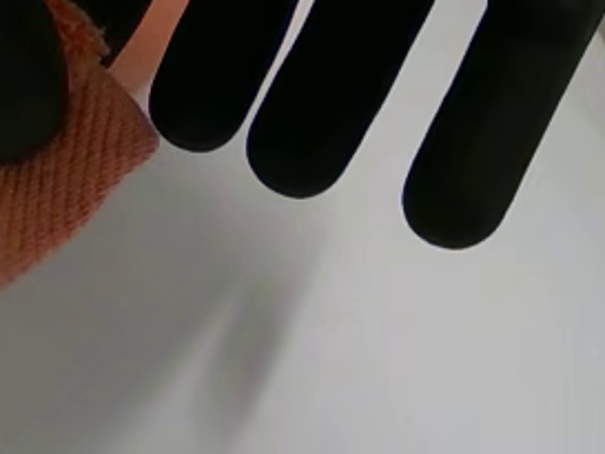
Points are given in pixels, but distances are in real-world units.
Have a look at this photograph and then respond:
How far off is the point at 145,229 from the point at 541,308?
0.169 metres

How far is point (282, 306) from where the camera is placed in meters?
0.199

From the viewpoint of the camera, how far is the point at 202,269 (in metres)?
0.186

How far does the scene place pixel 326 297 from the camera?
214 millimetres

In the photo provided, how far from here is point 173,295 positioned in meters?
0.175

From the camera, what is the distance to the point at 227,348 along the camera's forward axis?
0.588ft

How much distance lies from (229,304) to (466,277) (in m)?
0.109

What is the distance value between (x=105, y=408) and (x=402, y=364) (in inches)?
3.74

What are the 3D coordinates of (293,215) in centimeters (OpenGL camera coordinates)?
(-0.3, 0.3, -22.0)

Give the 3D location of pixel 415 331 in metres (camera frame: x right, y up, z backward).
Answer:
(0.029, -0.027, -0.237)

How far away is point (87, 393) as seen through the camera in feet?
0.486

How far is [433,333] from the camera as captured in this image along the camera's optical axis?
24.3 cm

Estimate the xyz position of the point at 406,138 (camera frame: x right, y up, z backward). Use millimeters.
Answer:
(33, 29, -292)

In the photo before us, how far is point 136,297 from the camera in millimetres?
168

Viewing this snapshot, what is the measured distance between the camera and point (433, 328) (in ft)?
0.802
